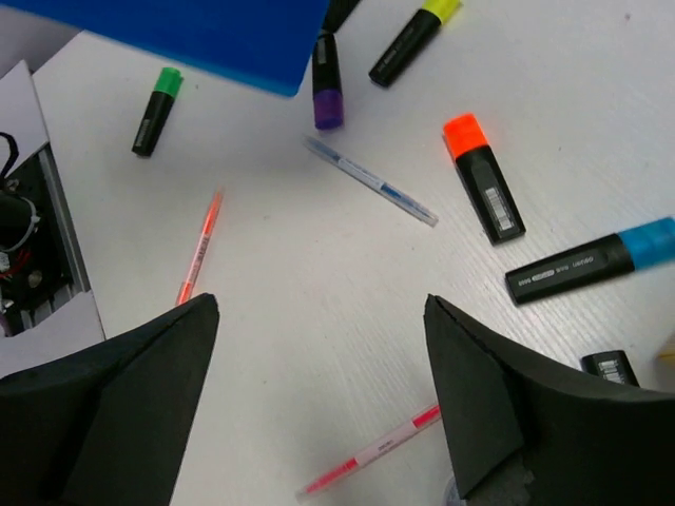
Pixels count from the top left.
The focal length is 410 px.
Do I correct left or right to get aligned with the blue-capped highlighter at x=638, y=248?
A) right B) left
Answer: A) right
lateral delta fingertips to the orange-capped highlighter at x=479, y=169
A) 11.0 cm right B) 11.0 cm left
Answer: A) 11.0 cm right
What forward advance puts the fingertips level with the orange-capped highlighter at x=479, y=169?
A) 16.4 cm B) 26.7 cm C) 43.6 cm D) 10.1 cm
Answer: A) 16.4 cm
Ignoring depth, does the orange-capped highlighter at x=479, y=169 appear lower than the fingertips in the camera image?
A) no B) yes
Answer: A) no
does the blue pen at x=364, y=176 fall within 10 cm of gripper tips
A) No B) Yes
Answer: A) No
